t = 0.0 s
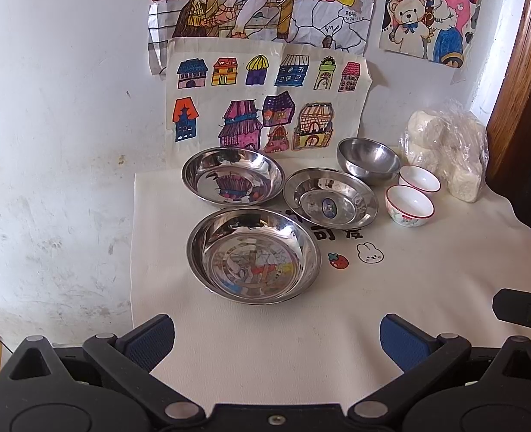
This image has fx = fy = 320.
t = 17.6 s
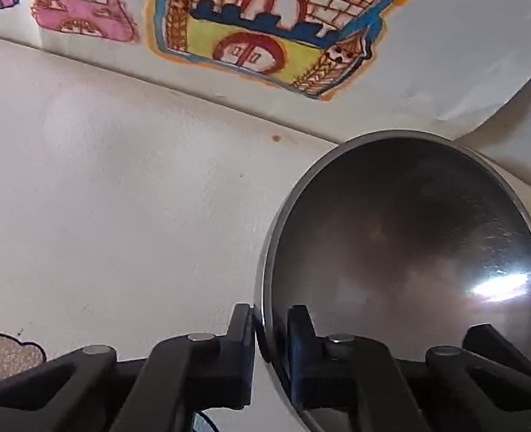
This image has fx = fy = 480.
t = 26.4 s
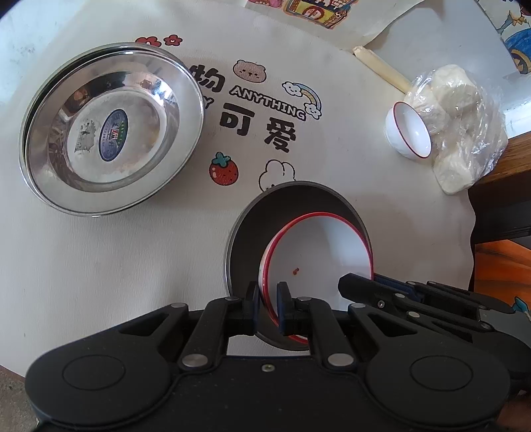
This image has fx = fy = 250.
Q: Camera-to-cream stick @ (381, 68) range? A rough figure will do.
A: roughly 30 cm
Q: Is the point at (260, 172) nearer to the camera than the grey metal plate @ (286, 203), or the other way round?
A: the grey metal plate @ (286, 203)
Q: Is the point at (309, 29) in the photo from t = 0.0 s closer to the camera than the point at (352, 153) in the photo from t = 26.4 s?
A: no
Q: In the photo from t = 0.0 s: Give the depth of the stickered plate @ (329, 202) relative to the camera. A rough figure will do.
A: roughly 52 cm
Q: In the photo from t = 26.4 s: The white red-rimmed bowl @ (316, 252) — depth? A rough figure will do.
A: roughly 17 cm
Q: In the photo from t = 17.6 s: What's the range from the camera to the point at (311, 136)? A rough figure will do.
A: roughly 21 cm
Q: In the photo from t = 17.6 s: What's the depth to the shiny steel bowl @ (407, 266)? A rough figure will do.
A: roughly 17 cm
